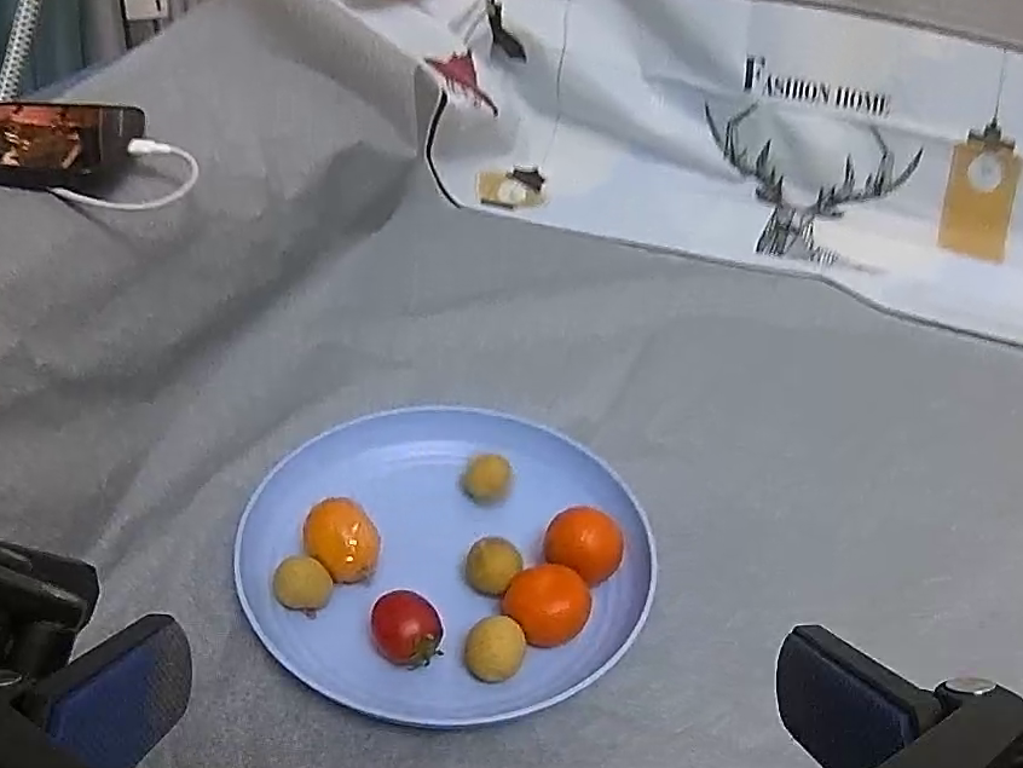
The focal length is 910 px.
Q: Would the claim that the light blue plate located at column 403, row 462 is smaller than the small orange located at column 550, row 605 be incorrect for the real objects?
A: yes
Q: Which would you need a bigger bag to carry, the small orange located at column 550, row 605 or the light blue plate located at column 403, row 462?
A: the light blue plate
